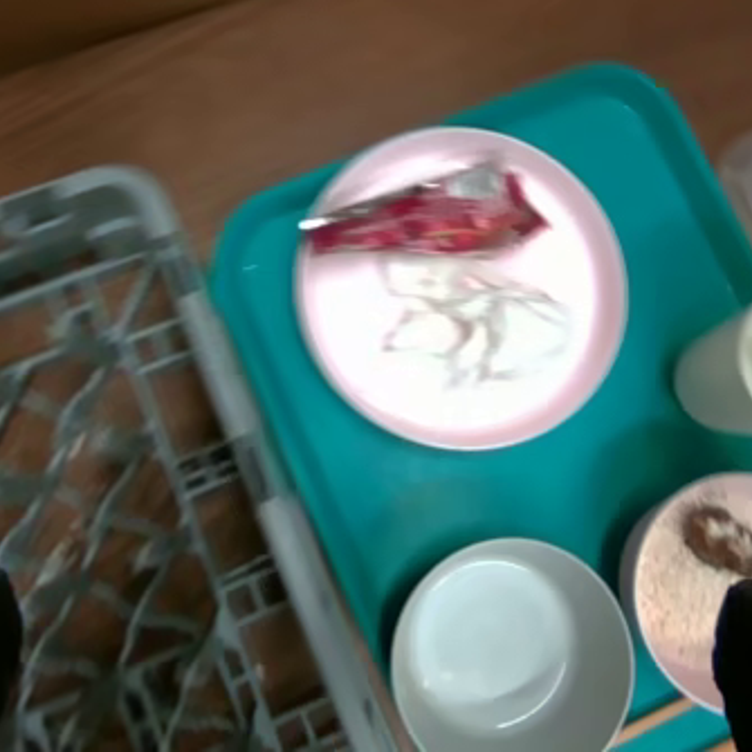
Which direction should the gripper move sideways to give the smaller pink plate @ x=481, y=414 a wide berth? Left.
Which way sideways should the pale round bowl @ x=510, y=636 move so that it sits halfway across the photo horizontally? Left.
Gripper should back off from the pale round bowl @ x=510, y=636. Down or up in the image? Up.
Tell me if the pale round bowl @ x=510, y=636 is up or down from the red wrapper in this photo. Down.
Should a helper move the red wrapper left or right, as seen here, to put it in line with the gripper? Left.
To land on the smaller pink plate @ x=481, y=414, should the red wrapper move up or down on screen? Down.
